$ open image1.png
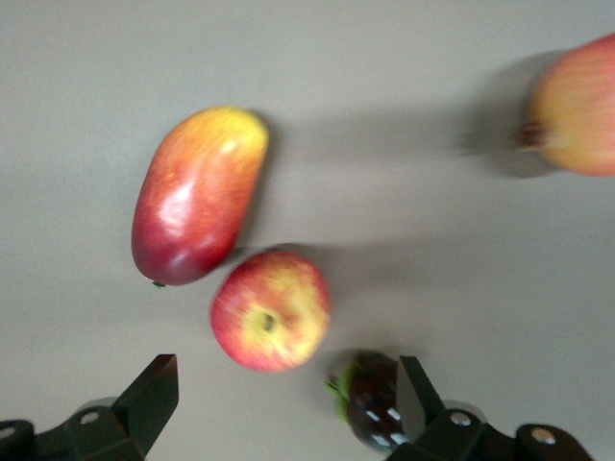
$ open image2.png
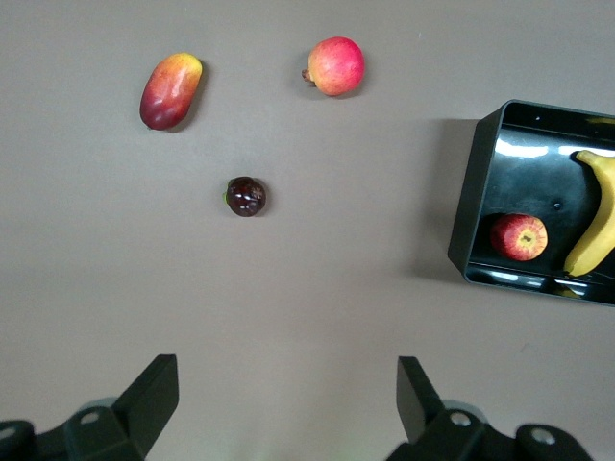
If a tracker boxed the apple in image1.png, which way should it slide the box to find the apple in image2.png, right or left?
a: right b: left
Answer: a
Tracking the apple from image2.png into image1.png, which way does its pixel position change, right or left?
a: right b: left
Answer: b
